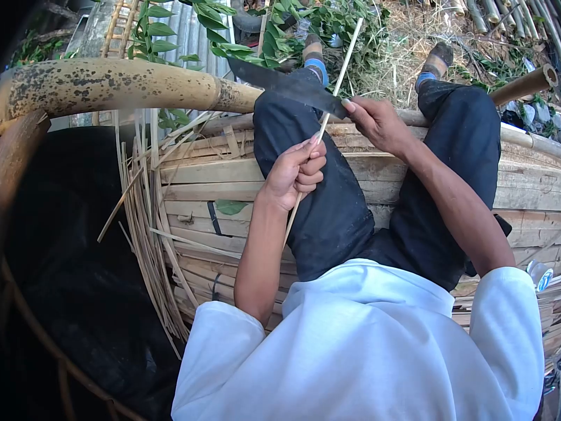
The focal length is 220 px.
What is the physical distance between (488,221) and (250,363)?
358mm

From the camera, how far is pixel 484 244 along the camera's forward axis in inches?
7.23

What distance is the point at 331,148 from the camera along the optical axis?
358mm

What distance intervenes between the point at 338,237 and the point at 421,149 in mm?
204

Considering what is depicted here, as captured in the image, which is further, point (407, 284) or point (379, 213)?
point (379, 213)

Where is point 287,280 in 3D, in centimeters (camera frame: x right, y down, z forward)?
(1.7, 21.1, 62.9)

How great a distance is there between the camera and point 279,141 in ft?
1.161

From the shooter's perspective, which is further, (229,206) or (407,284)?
(229,206)

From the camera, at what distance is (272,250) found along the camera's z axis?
35.6 centimetres

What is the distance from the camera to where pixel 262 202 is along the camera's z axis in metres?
0.339

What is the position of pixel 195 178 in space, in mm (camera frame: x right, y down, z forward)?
(-253, -94, 600)

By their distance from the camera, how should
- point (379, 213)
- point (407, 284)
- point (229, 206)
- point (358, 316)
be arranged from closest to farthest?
1. point (358, 316)
2. point (407, 284)
3. point (379, 213)
4. point (229, 206)

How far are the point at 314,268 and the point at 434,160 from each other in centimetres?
28.3

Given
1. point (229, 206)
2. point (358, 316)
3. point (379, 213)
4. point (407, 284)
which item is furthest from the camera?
point (229, 206)

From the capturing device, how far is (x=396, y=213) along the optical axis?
14.28 inches

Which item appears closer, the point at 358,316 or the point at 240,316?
the point at 358,316

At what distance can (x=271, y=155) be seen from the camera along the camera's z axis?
37.2cm

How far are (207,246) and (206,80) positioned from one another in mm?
491

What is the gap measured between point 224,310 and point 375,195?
35.2cm

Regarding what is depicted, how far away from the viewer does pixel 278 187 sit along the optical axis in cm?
31.7

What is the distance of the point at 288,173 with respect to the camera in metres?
0.306

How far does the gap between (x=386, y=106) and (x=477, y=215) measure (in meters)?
0.202

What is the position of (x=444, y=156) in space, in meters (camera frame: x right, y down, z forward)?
(0.263, -0.088, 0.265)
